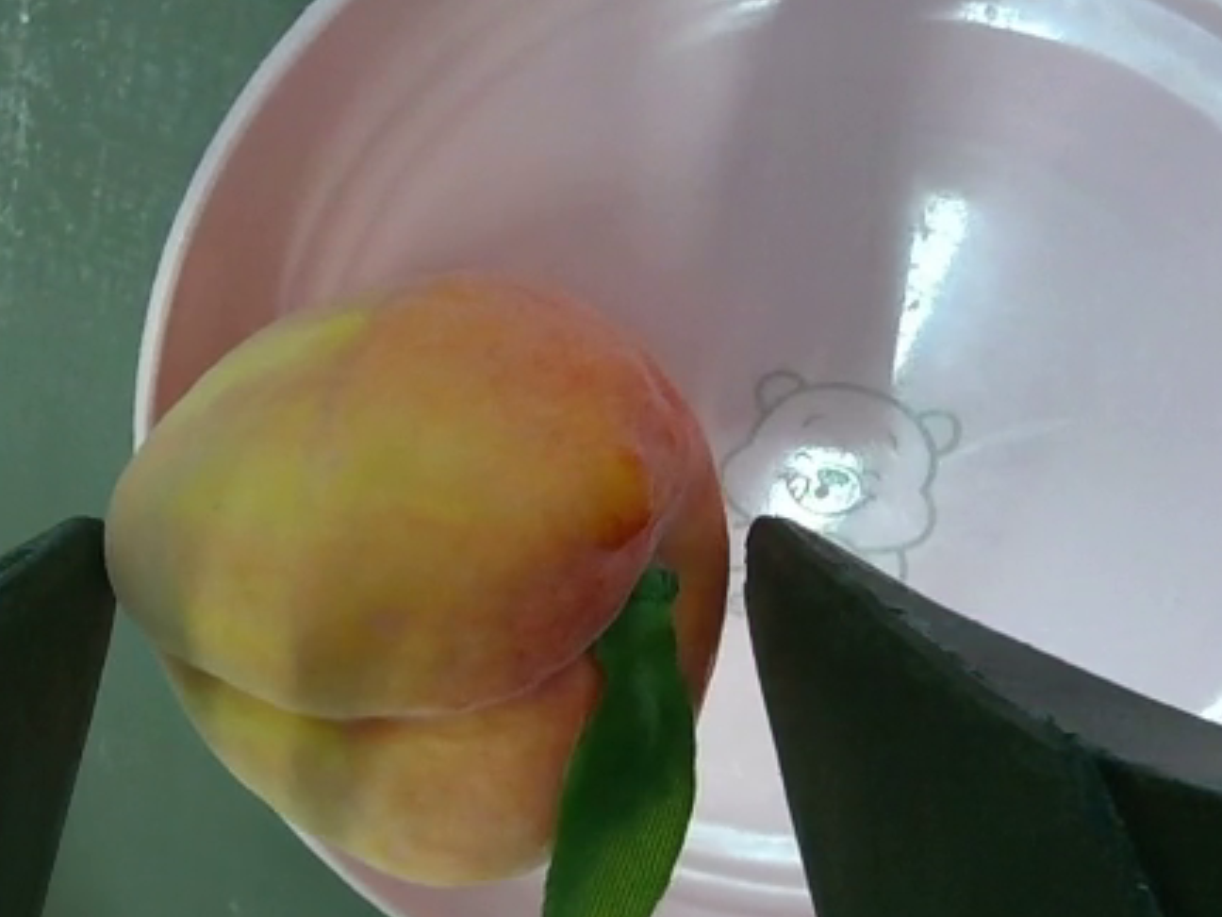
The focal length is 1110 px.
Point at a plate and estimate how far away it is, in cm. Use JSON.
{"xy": [1050, 100], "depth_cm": 13.8}
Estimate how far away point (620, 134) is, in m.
0.151
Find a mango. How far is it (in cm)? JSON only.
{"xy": [386, 510], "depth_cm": 11.2}
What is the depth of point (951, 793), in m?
0.089
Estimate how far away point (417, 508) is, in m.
0.112
